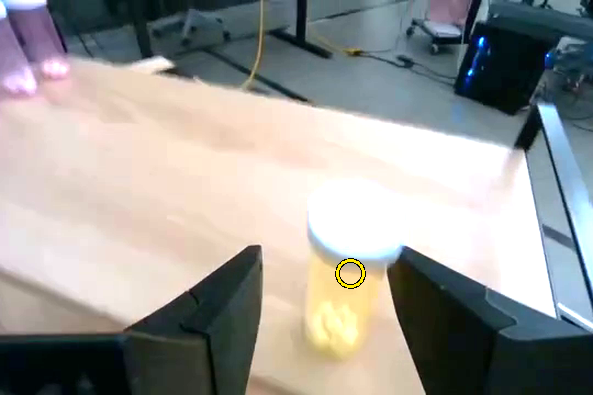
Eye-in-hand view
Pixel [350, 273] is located 15 millimeters from the end effector's fingertips.
